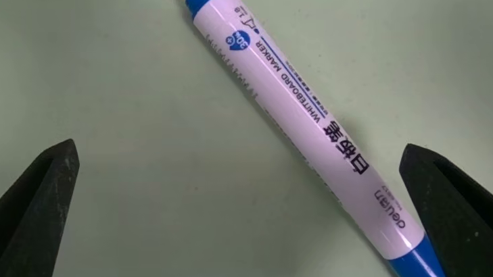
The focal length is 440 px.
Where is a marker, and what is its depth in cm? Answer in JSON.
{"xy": [306, 118], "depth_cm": 13.7}
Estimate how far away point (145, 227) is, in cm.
15.2
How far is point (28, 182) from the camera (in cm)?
9.9
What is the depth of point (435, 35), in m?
0.151
